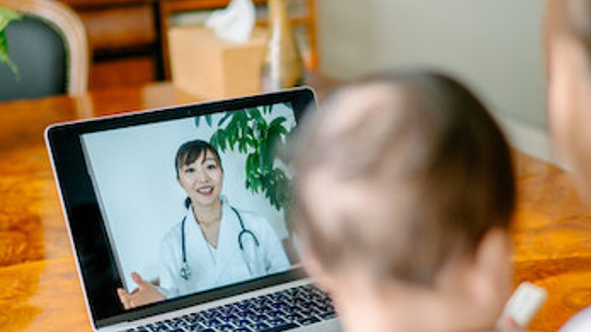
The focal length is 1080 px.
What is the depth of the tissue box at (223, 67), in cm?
211.3
